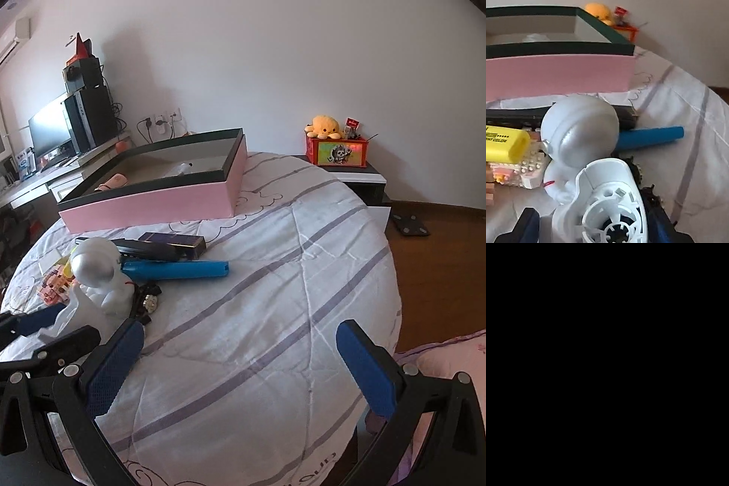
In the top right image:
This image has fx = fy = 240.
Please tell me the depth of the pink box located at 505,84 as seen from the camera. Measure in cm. 21.4 cm
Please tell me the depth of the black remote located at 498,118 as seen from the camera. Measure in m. 0.158 m
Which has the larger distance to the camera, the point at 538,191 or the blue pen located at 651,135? The blue pen located at 651,135
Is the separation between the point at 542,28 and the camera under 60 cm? Yep
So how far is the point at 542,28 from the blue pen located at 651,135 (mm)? 323 mm
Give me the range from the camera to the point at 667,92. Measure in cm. 29.5 cm
